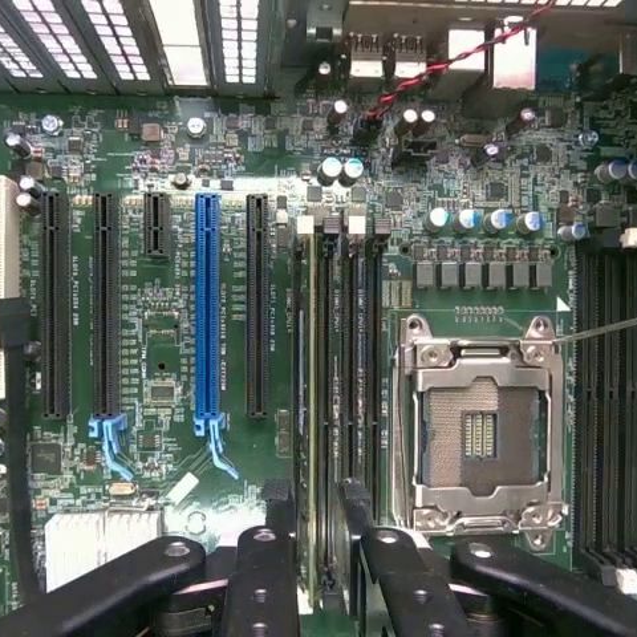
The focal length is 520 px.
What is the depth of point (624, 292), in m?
0.226
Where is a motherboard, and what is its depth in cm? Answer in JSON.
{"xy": [272, 292], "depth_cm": 21.8}
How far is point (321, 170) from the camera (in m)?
0.213
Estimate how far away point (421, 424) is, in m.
0.220
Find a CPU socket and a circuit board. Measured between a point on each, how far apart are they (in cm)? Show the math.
CPU socket: pixel (478, 410), depth ≈ 22.2 cm
Circuit board: pixel (124, 149), depth ≈ 21.4 cm
Difference across the image ≈ 18.4 cm
Depth difference = 22.2 − 21.4 = 0.8 cm
Total distance = √(difference across the image² + depth difference²) = √(18.4² + 0.8²) = 18.4 cm
